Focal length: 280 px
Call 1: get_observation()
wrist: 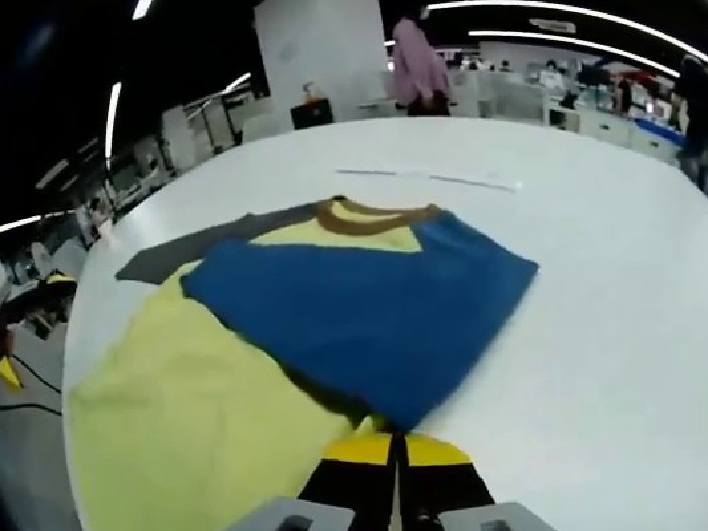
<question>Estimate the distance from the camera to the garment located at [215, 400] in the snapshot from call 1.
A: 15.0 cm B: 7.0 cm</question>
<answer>A</answer>
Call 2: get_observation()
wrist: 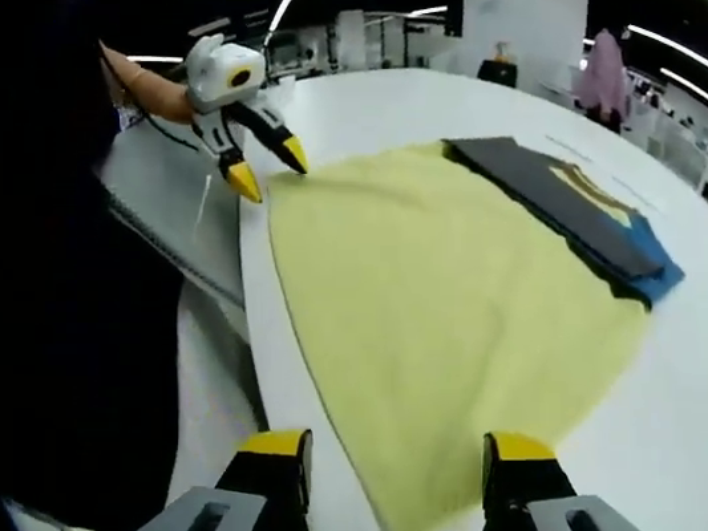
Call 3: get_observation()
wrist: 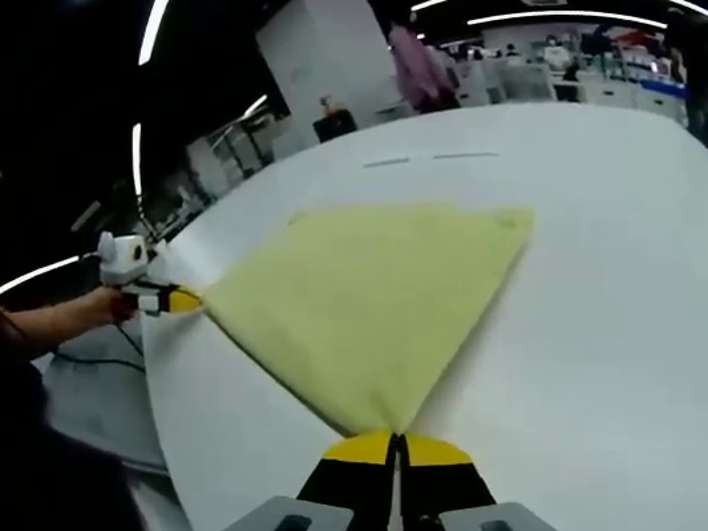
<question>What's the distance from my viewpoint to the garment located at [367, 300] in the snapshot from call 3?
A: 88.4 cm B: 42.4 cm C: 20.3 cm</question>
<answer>C</answer>
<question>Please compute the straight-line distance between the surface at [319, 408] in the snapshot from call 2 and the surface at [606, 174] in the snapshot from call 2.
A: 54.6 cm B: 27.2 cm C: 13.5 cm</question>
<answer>A</answer>
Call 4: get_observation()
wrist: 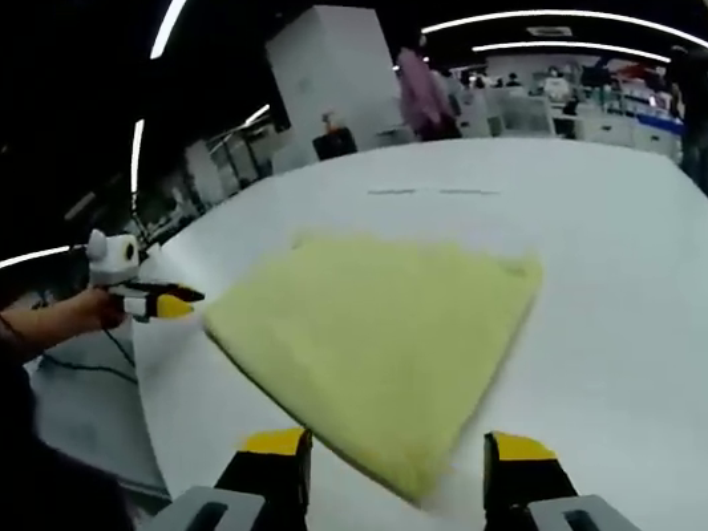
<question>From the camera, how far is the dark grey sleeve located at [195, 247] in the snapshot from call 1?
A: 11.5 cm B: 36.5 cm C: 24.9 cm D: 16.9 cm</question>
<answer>B</answer>
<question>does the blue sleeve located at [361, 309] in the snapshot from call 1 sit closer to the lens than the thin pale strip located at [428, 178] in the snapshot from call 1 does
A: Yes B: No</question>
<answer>A</answer>
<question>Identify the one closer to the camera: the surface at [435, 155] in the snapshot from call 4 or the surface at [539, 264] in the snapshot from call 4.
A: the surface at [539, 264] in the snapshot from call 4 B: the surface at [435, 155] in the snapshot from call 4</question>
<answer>A</answer>
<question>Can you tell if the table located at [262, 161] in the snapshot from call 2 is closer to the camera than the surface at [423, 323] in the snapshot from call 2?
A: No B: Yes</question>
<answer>A</answer>
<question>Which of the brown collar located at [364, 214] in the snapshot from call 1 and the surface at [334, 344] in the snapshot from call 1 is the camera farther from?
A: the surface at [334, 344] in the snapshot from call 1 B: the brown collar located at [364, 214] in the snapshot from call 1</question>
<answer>B</answer>
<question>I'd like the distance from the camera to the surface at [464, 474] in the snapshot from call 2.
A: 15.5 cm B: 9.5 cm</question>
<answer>B</answer>
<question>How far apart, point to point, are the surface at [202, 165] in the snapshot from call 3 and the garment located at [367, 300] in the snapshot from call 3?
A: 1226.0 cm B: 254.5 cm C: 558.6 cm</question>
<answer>C</answer>
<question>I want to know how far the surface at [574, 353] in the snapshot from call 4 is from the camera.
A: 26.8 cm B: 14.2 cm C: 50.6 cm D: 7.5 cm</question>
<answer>B</answer>
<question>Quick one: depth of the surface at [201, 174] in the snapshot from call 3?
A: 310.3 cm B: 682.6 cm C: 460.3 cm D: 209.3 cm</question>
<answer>C</answer>
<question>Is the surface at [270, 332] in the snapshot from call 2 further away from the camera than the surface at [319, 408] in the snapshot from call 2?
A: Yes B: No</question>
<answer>A</answer>
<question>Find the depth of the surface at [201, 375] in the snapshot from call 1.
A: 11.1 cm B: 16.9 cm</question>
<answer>B</answer>
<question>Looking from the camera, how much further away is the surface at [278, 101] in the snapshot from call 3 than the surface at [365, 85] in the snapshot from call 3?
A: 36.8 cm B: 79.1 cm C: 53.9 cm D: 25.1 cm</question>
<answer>C</answer>
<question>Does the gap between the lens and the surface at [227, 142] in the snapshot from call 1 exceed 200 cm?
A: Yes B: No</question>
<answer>A</answer>
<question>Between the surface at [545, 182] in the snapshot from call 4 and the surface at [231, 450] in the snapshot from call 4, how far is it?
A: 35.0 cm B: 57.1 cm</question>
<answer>B</answer>
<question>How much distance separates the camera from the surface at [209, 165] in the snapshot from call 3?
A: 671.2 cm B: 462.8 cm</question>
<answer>B</answer>
